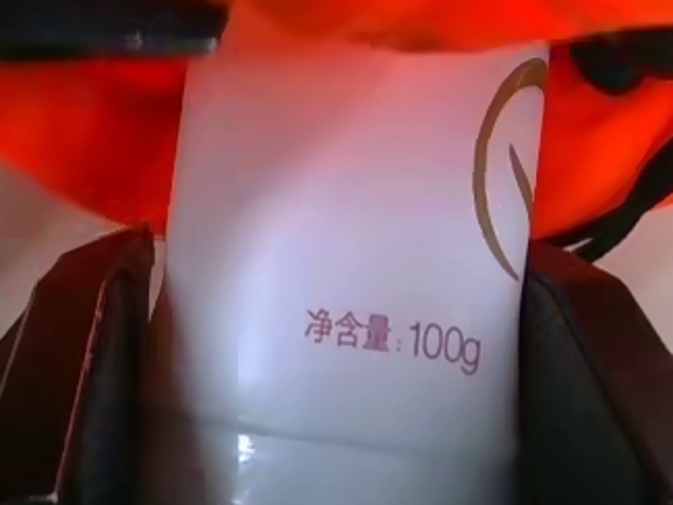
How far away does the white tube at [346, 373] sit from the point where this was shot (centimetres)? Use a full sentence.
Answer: The z-distance from the camera to the white tube at [346, 373] is 7 centimetres.
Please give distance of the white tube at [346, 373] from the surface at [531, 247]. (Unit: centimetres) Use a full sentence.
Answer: The actual distance between the white tube at [346, 373] and the surface at [531, 247] is close to 3 centimetres.
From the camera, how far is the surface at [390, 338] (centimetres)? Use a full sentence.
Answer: Seen from the camera, the surface at [390, 338] lies at a depth of 8 centimetres.
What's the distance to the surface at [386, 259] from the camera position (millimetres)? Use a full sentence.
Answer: In camera coordinates, the surface at [386, 259] has a depth of 76 millimetres.
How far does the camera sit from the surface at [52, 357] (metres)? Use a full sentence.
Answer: The surface at [52, 357] lies at roughly 0.07 metres from the camera.
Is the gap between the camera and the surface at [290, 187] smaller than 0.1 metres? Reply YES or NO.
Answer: YES
